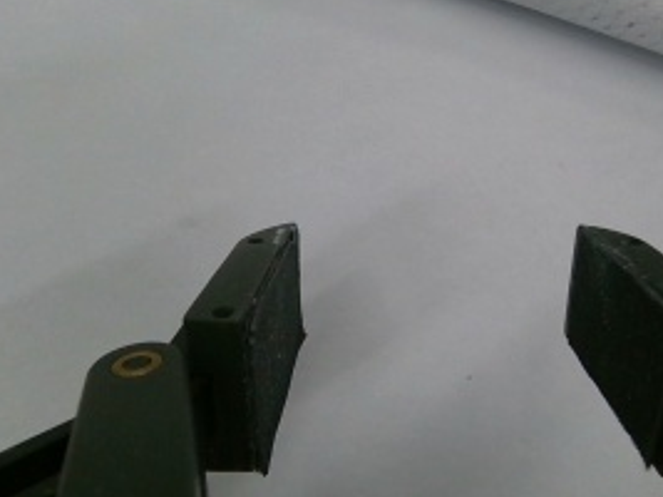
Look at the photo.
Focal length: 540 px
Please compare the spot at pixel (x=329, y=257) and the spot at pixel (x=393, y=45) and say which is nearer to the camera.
spot at pixel (x=329, y=257)
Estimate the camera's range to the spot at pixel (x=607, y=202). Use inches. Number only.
6.5
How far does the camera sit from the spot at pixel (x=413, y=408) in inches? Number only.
5.3
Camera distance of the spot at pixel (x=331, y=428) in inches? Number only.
5.1
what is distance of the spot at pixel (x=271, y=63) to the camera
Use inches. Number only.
6.5
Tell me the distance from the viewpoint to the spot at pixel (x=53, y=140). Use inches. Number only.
5.8
